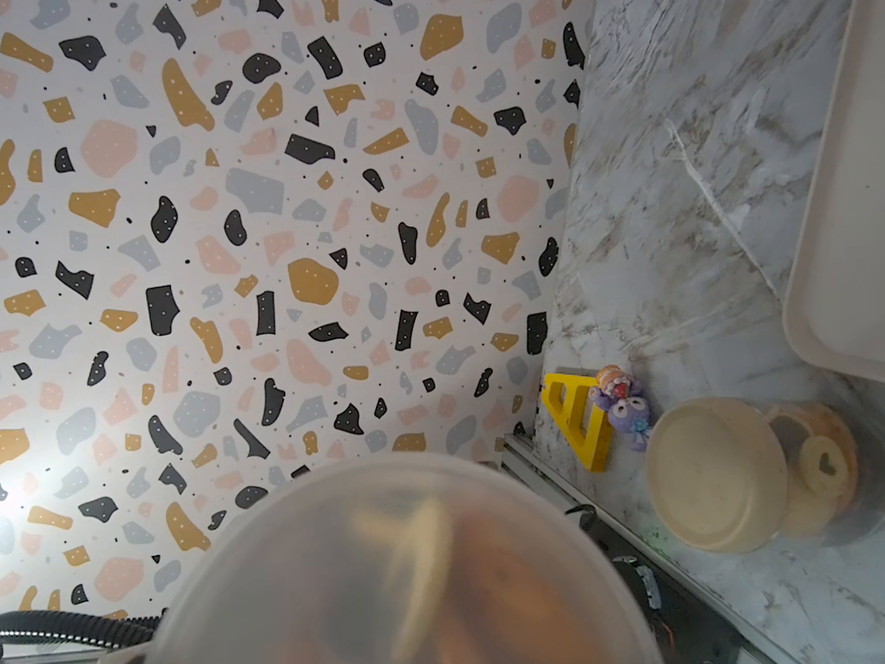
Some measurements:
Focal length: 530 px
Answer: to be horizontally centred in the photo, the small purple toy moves left.
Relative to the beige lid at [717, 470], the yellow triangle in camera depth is farther.
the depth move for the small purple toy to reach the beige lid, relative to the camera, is closer
